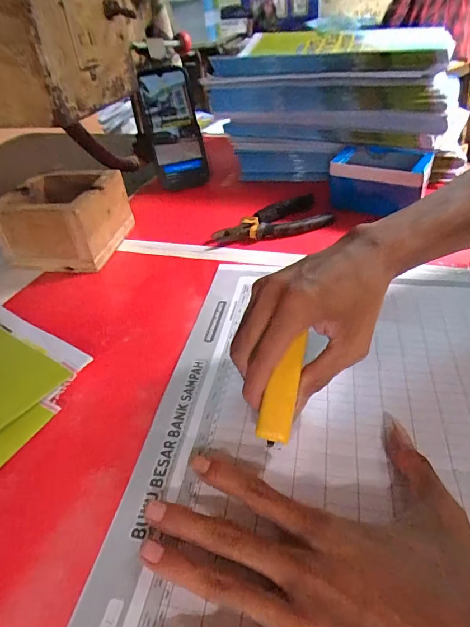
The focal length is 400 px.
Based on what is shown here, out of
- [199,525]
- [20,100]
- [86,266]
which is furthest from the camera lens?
[86,266]

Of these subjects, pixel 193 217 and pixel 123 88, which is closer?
pixel 123 88

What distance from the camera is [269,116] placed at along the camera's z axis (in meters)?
0.613

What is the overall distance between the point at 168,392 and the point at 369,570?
0.596 ft

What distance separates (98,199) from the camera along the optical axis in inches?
18.27

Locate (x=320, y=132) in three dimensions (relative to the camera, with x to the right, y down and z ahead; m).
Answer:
(0.127, -0.270, 0.603)

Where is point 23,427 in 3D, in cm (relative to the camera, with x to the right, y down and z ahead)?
(-15.4, 8.3, 29.5)

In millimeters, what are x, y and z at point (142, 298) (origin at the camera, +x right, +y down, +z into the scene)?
(-99, -17, 437)

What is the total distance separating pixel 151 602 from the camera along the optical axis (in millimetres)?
212

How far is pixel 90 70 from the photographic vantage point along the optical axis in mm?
311

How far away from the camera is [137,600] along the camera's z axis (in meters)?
0.213

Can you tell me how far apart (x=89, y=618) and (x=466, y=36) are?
114.20 inches

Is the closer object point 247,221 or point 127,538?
point 127,538

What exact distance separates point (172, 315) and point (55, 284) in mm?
162

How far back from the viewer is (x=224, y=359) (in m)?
0.344

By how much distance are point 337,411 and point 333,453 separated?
1.40 inches

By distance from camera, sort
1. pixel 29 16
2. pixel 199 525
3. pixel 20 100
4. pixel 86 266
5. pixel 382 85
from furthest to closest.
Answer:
pixel 382 85 → pixel 86 266 → pixel 20 100 → pixel 29 16 → pixel 199 525

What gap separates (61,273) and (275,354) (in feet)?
1.078

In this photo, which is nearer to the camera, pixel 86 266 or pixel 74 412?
pixel 74 412

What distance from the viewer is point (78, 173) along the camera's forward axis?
1.710ft

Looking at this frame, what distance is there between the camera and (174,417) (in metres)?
0.299

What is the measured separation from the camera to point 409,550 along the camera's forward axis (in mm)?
189

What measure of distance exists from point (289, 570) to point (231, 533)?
36 millimetres
